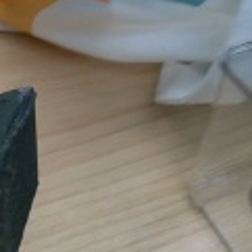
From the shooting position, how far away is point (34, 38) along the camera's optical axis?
0.280 m

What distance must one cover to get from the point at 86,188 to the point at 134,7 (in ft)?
0.276

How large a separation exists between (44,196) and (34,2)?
0.327 feet

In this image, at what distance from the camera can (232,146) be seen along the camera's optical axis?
232mm

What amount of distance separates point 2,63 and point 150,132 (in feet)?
0.321

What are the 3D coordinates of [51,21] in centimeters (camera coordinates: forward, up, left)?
(23.2, 5.5, 3.9)

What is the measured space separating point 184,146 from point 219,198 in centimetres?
3.3

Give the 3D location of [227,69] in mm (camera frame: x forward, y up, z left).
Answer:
(167, 21, -37)

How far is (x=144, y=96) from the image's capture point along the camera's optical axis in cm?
25.3

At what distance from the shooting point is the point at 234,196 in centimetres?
21.1

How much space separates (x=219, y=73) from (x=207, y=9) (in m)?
0.028

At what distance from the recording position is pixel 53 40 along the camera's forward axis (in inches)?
9.59

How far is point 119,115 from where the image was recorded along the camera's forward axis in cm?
24.1

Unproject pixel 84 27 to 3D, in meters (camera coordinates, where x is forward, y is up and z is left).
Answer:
(0.224, 0.049, 0.021)

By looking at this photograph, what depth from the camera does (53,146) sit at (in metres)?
0.224

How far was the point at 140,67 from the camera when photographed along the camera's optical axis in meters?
0.269

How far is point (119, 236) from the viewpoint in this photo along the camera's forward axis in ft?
0.638

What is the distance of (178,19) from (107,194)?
0.084m
